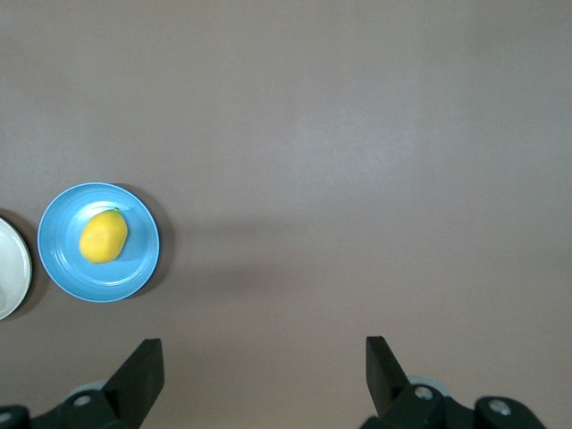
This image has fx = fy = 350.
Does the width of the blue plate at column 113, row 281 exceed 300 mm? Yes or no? no
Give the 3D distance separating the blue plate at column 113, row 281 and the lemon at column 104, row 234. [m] Close to 0.099 m.
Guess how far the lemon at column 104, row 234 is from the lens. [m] Its depth is about 0.518 m.
